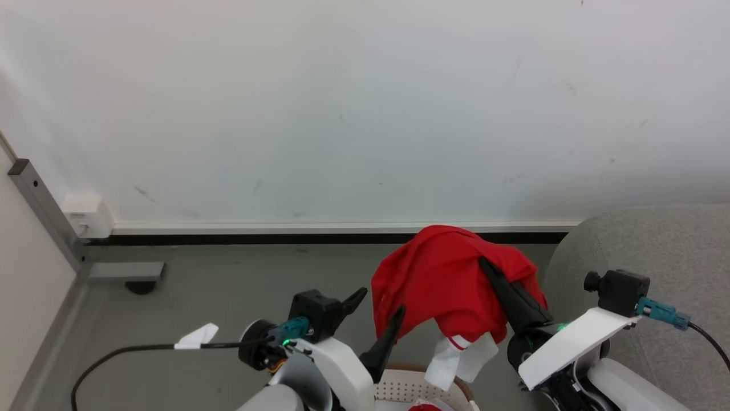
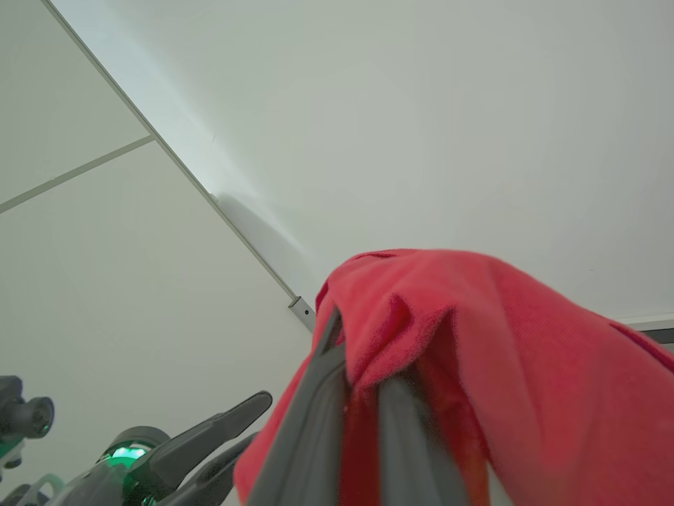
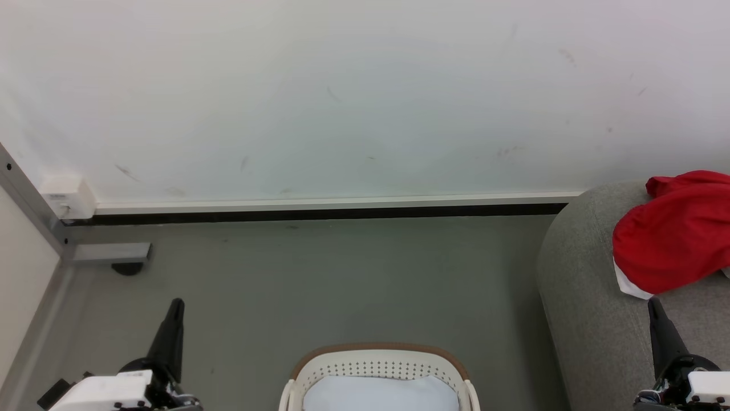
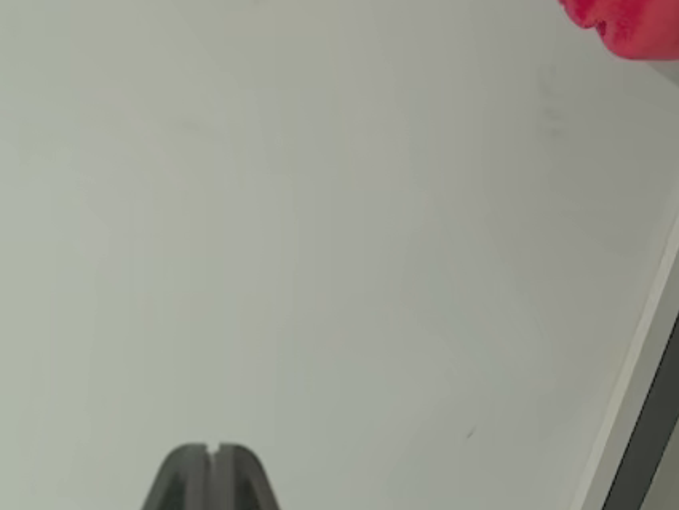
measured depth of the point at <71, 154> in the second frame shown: 0.591 m
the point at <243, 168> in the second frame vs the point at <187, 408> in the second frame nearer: The point at <187, 408> in the second frame
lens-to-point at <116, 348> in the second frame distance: 0.602 m
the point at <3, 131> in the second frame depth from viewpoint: 0.536 m
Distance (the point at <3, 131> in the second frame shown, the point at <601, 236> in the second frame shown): 0.952 m
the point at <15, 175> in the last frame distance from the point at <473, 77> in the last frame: 0.355 m
